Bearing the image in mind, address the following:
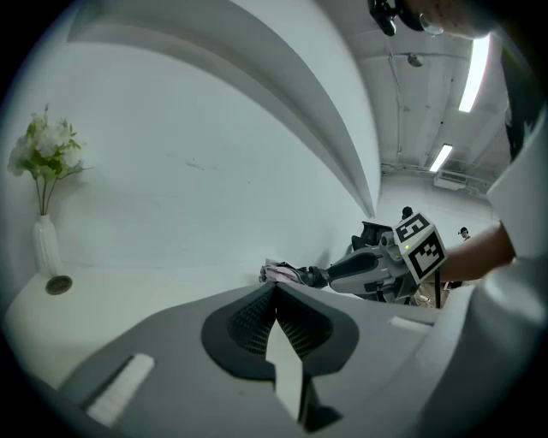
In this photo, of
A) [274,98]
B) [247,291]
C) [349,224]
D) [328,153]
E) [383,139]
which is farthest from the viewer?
[383,139]

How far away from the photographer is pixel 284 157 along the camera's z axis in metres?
0.503

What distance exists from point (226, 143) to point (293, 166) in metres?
0.312

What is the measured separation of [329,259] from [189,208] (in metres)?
1.238

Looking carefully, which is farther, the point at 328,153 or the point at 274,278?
the point at 328,153

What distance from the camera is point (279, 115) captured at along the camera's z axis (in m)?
0.435

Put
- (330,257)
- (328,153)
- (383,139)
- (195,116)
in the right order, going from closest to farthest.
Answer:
1. (195,116)
2. (328,153)
3. (330,257)
4. (383,139)

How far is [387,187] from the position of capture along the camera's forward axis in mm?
3445

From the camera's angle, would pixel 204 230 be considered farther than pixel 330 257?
No

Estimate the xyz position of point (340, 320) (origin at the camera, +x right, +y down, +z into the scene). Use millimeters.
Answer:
(33, 50, 49)

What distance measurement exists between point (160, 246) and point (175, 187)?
0.154 metres

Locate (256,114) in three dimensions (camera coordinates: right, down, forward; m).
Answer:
(-0.058, -0.357, 0.369)

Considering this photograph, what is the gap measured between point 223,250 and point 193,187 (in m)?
0.211

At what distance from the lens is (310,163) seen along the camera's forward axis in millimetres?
639

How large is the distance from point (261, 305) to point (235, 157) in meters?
0.389

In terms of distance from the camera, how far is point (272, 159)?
0.462 metres

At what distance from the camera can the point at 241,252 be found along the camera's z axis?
44.4 cm

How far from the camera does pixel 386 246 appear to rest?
6.98 inches

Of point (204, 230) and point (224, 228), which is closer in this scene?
point (204, 230)

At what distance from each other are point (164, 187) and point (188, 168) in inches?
3.01

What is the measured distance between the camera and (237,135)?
0.348 metres

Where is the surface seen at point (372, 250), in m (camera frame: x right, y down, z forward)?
(0.194, 0.062, 0.212)

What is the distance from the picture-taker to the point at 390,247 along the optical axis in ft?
0.560
